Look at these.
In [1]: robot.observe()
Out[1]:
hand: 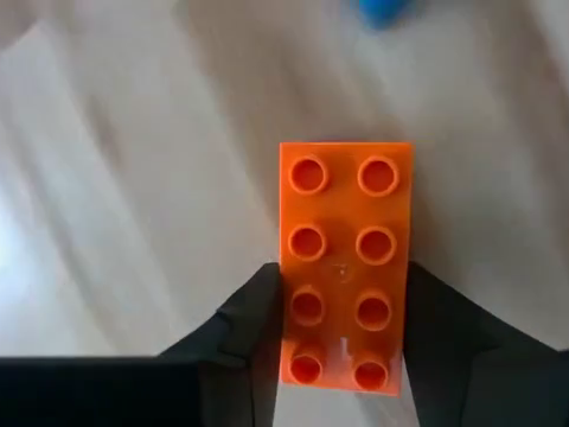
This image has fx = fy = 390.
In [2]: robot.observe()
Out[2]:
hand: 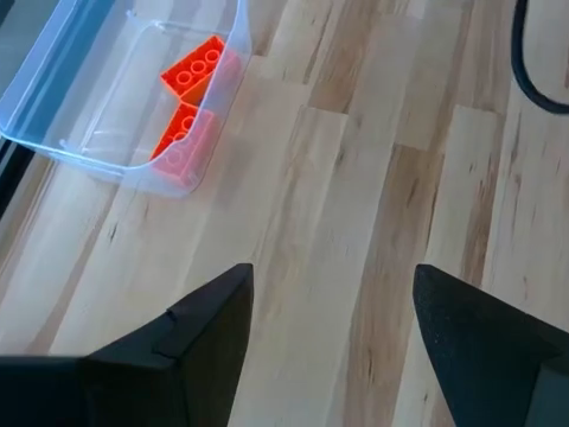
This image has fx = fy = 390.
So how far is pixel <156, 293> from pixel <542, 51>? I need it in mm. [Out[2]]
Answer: I'd say 390 millimetres.
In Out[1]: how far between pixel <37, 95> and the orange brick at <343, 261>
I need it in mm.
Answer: It comes to 112 millimetres.
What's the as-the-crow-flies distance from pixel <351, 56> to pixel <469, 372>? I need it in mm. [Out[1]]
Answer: Approximately 80 millimetres.
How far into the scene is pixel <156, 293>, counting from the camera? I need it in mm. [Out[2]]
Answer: 305 millimetres.
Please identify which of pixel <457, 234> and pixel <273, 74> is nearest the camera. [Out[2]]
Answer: pixel <457, 234>
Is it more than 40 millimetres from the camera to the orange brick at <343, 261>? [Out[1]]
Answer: yes
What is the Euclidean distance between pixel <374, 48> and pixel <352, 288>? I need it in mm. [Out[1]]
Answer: About 62 millimetres, straight-line.
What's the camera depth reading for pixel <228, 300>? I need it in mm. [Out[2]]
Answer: Somewhere near 81 millimetres.
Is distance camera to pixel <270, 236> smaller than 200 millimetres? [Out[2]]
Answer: no
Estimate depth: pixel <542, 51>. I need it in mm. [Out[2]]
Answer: 328 millimetres or so.
